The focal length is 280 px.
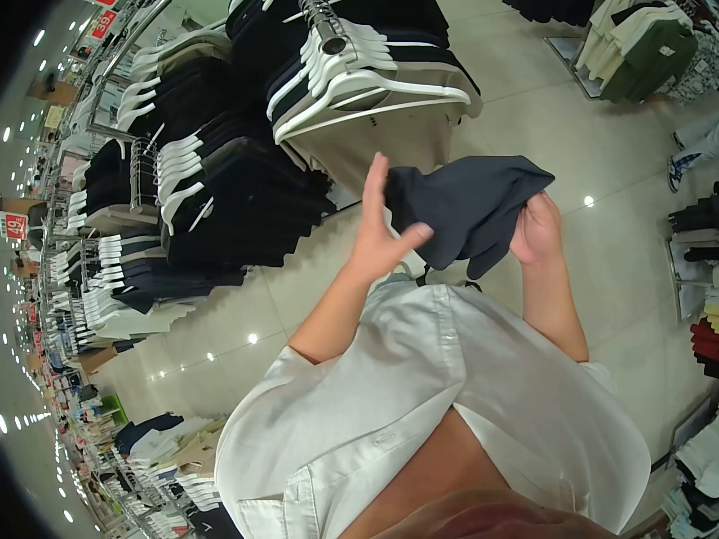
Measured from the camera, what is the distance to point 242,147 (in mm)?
635

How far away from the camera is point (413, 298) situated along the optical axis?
46.7 cm

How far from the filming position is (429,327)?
0.373m

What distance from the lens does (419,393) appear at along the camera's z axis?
0.234 metres

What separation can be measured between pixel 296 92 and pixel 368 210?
383 millimetres

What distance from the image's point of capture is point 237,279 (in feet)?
4.284

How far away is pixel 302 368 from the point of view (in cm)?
34.7

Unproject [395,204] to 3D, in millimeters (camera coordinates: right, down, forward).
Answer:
(56, -104, 429)

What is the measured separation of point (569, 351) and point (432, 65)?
582 mm

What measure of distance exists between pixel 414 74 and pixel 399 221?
0.331m

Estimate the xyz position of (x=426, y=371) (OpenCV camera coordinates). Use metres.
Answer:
(0.069, 0.107, 0.270)

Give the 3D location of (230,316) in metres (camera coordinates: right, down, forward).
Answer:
(-1.054, 0.374, 2.045)

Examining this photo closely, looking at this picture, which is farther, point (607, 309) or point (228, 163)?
point (607, 309)

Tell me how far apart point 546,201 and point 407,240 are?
18.4cm

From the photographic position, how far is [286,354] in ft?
1.224

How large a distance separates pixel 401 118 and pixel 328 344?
553mm

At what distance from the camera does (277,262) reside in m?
1.232

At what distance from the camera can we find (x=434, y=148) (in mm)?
806

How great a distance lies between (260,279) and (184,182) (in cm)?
118.6
